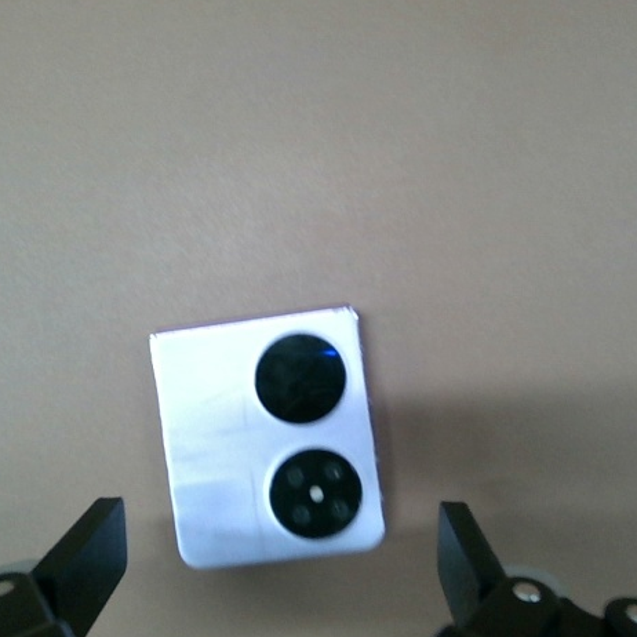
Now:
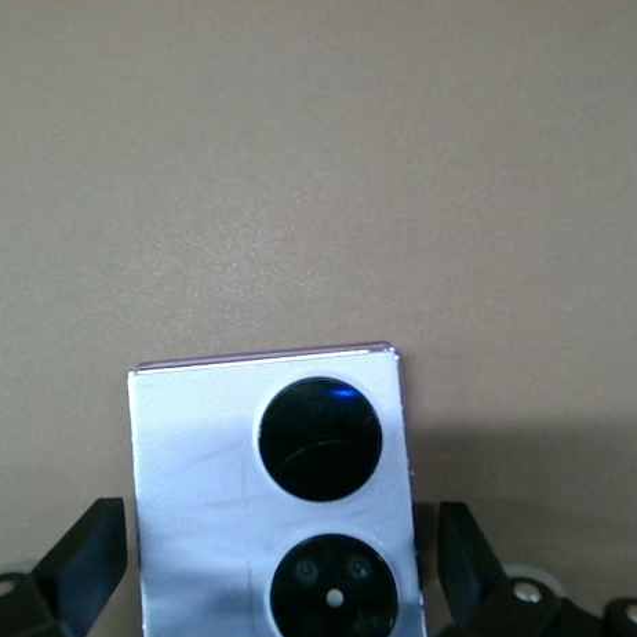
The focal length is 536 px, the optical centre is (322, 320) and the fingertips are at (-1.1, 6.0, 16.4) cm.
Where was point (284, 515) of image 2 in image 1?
[276, 437]
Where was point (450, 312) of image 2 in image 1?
[397, 279]
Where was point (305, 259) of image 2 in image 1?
[283, 242]
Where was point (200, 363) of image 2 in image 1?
[206, 325]
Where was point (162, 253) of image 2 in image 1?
[168, 241]
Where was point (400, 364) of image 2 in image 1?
[359, 321]
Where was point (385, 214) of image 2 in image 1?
[344, 204]
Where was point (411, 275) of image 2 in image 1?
[366, 251]
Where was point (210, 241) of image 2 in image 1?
[206, 231]
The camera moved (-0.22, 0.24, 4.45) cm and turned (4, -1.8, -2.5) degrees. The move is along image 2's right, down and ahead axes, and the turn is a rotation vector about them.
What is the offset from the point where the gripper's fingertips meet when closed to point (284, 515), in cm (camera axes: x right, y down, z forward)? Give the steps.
Same point in image 1: (276, 437)
Lens distortion: small
With the camera's turn undone = (276, 437) rotated by (-4, 1.8, 2.5) degrees = (286, 475)
Shift in y = 475 - 515 = -40 px
Pixels from centre = 475 - 320 = 155 px
Depth = (focal length * move down - pixels from centre * move ahead) / shift = (536 * 0.24 - 155 * 4.45) / (-40) = (128.64 - 689.75) / (-40) = -561.11 / (-40) = 14.0 cm
Right of the camera = (x - centre x) * depth / focal length = (284 - 322) * 14.0 / 536 = -1.0 cm
Down from the camera = (y - centre y) * depth / focal length = (515 - 320) * 14.0 / 536 = 5.1 cm
From the fingertips = (right, down, depth) - fingertips = (-1.0, 5.1, 14.0) - (-1.1, 6.0, 16.4) = (0.1, -0.9, -2.4) cm
Is that point where the fingertips would close? maybe
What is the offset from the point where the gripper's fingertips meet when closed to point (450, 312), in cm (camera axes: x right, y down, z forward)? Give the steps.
Same point in image 1: (397, 279)
Lens distortion: small
With the camera's turn undone = (397, 279) rotated by (-4, 1.8, 2.5) degrees = (415, 320)
Shift in x = 415 - 450 = -35 px
Pixels from centre = 415 - 322 = 93 px
Depth = (focal length * move right - pixels from centre * move ahead) / shift = (536 * (-0.22) - 93 * 4.45) / (-35) = (-117.92 - 413.85) / (-35) = -531.77 / (-35) = 15.2 cm
Right of the camera = (x - centre x) * depth / focal length = (450 - 322) * 15.2 / 536 = 3.6 cm
Down from the camera = (y - centre y) * depth / focal length = (312 - 320) * 15.2 / 536 = -0.2 cm
From the fingertips = (right, down, depth) - fingertips = (3.6, -0.2, 15.2) - (-1.1, 6.0, 16.4) = (4.7, -6.2, -1.2) cm
Is that point where the fingertips would close? no
